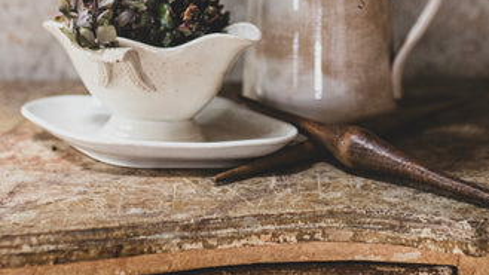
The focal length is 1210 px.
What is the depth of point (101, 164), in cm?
96.5
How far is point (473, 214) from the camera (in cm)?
86.1
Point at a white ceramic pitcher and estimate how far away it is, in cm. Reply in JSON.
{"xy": [330, 33], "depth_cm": 101.3}
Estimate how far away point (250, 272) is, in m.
0.871
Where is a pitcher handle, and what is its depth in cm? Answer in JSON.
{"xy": [424, 12], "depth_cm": 106.3}
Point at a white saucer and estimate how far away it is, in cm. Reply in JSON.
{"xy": [208, 152], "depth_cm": 93.1}
